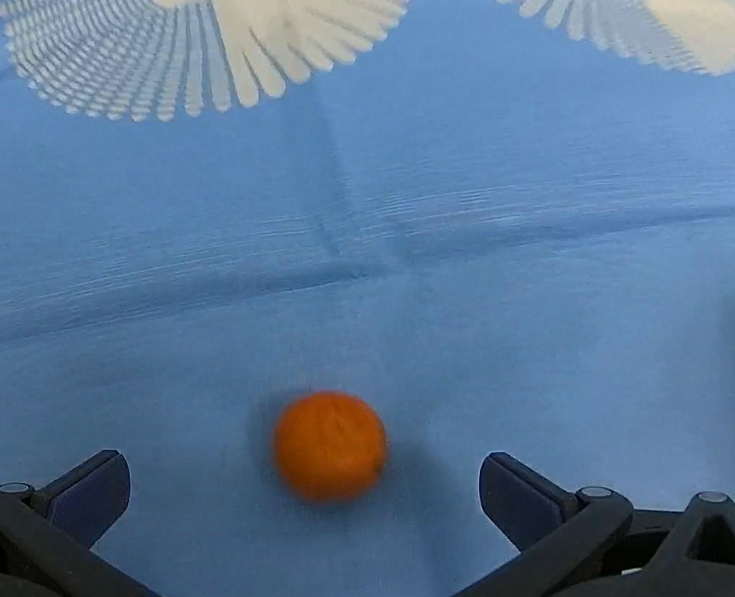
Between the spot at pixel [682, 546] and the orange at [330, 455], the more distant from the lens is the orange at [330, 455].
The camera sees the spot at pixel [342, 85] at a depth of 0.261 m.
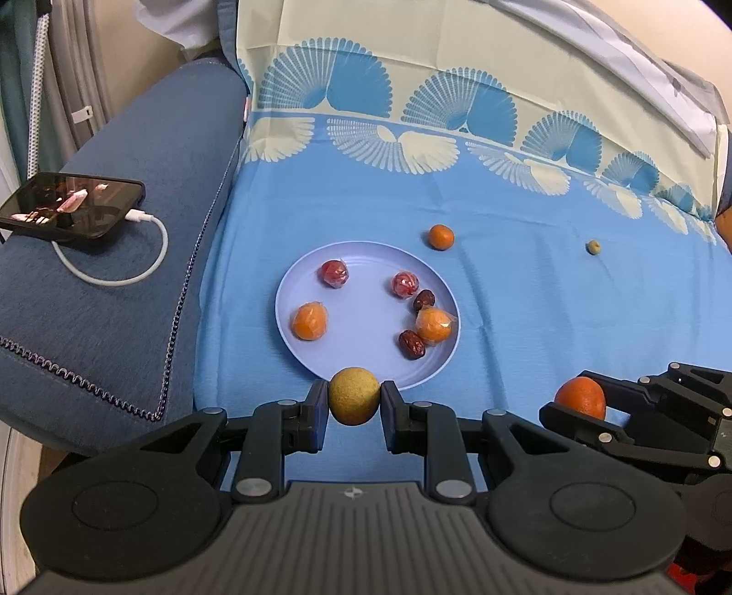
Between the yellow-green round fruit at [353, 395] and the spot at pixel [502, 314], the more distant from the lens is the spot at pixel [502, 314].
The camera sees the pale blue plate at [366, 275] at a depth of 0.413 m.
